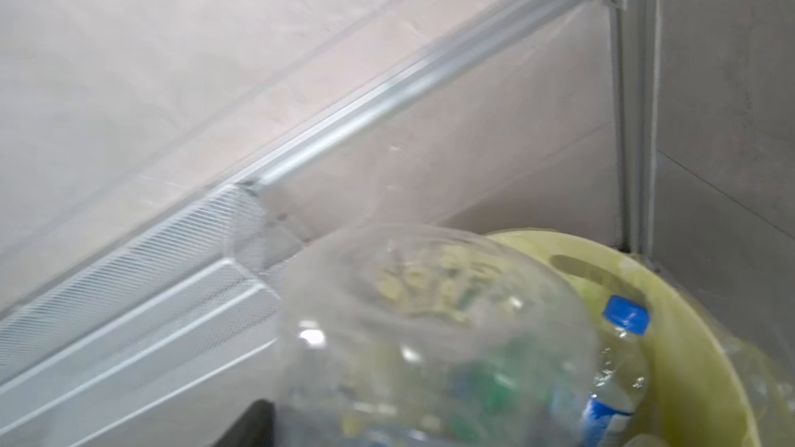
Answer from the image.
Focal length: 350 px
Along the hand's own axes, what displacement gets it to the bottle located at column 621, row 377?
right by 180 mm, down by 145 mm, forward by 132 mm
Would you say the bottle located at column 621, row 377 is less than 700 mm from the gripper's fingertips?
yes
